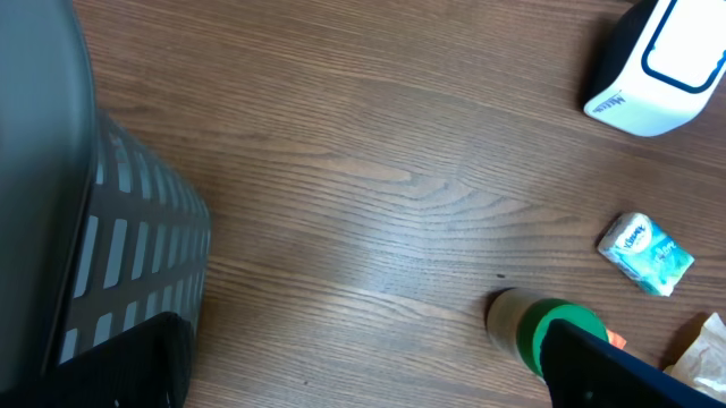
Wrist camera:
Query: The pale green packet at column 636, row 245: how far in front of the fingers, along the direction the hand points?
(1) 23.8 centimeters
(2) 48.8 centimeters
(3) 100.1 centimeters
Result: 1
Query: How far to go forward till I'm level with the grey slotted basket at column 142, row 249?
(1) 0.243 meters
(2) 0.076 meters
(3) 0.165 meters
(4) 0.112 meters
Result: 2
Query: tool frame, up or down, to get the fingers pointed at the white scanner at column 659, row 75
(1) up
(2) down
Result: 1
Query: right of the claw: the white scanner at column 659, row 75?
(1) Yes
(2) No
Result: 1
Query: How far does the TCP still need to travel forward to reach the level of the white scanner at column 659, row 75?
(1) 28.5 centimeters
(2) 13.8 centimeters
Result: 1
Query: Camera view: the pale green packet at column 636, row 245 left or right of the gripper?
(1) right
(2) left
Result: 1
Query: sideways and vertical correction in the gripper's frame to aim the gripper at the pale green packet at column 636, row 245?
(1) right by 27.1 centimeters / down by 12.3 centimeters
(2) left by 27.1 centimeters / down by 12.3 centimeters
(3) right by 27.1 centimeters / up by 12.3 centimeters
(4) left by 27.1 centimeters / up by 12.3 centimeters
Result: 1
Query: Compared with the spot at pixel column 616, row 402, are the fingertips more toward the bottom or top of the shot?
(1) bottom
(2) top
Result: 2
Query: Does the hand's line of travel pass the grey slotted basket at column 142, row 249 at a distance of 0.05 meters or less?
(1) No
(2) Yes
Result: 1
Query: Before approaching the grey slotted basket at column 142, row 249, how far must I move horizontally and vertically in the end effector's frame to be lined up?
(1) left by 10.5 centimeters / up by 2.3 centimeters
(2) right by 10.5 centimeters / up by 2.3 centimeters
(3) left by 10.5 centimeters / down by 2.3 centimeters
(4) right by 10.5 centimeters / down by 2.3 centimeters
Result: 3
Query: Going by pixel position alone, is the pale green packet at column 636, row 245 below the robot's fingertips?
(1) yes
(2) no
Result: 2
